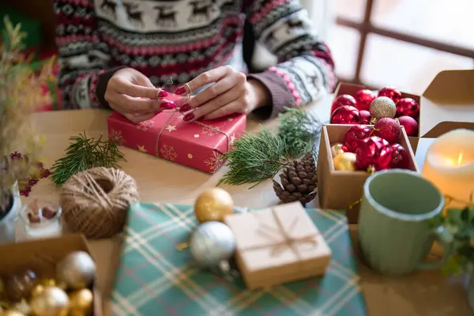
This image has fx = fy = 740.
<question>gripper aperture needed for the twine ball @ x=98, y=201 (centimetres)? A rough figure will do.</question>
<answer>10 centimetres</answer>
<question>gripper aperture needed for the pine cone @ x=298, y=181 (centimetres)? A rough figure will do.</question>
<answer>5 centimetres</answer>
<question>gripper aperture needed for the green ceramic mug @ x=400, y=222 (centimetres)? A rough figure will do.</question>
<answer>9 centimetres</answer>
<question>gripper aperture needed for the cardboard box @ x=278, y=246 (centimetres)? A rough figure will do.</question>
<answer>11 centimetres</answer>
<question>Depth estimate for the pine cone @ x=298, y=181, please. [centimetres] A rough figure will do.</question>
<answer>94 centimetres</answer>
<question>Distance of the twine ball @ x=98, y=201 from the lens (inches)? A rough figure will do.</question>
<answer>35 inches</answer>
